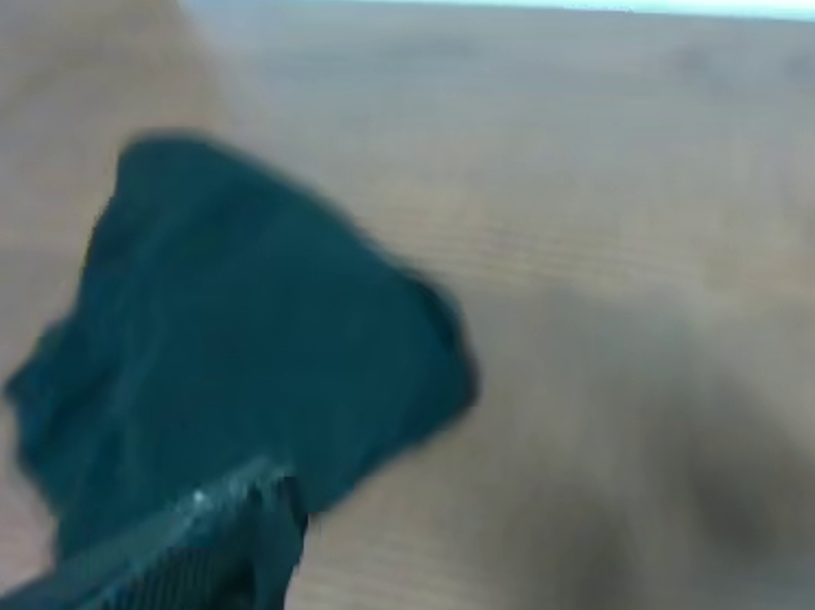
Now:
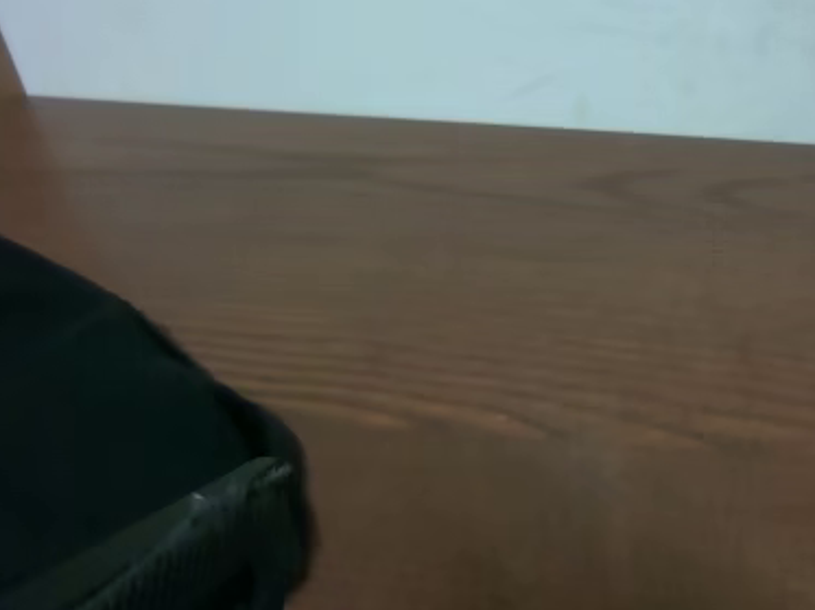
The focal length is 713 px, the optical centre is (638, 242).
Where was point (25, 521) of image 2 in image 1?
[296, 360]
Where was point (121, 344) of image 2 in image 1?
[323, 231]
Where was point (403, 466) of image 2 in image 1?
[535, 320]
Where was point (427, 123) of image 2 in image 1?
[519, 1]
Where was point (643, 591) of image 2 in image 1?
[722, 416]
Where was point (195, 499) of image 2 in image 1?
on the gripper
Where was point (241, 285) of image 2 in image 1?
[385, 168]
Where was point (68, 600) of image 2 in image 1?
on the gripper
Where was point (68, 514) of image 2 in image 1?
[322, 357]
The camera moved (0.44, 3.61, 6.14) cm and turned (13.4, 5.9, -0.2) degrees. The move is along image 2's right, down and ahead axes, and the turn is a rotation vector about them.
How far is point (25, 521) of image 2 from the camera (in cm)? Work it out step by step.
In image 1: (296, 360)
Lens distortion: too large to triangulate
Depth ≈ 21.3 cm
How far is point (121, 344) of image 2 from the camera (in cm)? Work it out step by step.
In image 1: (323, 231)
Lens distortion: too large to triangulate
Depth ≈ 27.4 cm
